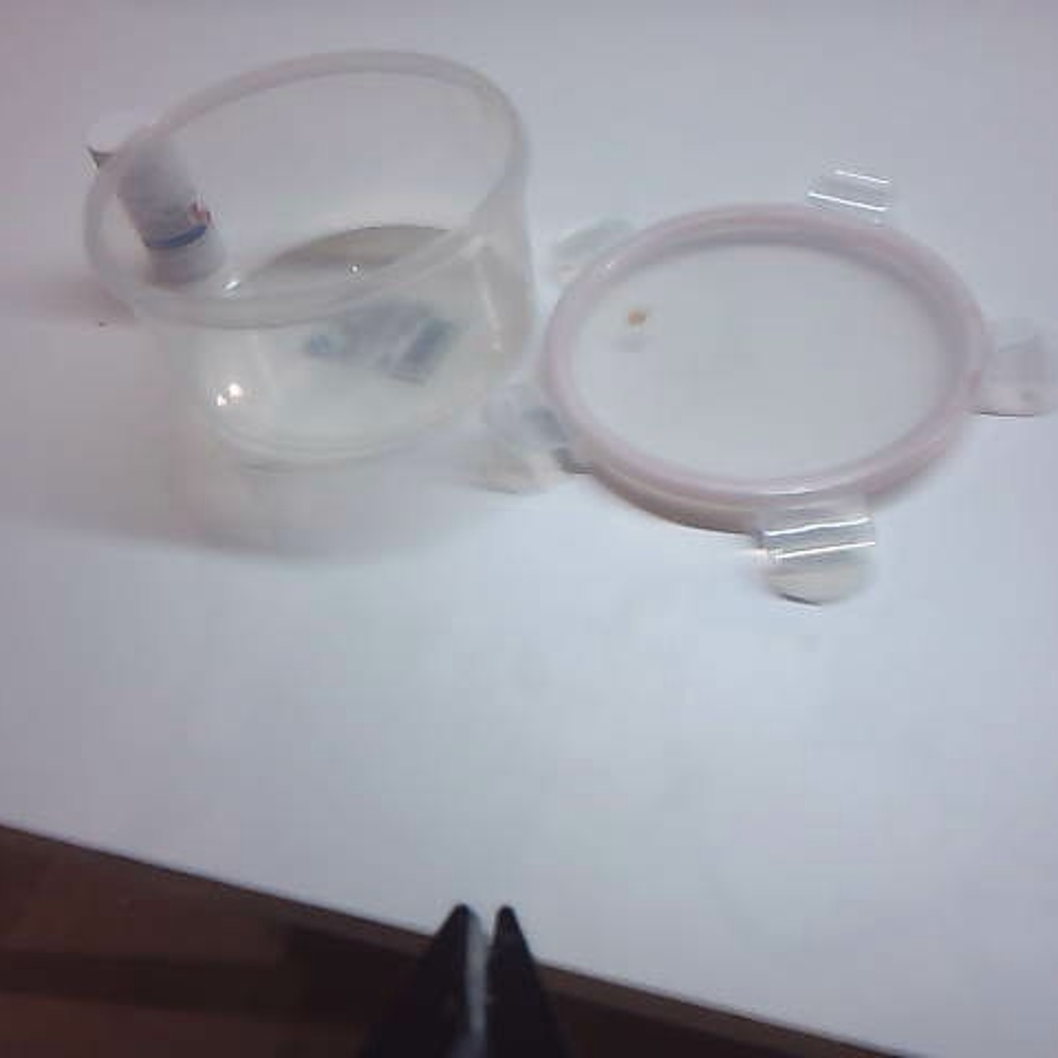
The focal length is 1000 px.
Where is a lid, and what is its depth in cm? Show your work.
Pixel: (750, 362)
Edge pixels: (563, 420), (970, 295)
Apparent size = sqrt((970 - 563)**2 + (420 - 295)**2) = 426 px
True size ~ 15.7 cm
Depth = focal length * true size / apparent size = 1000 * 15.7 / 426 = 36.9 cm
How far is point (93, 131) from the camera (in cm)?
40.5
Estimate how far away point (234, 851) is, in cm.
27.7
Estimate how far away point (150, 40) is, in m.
0.60
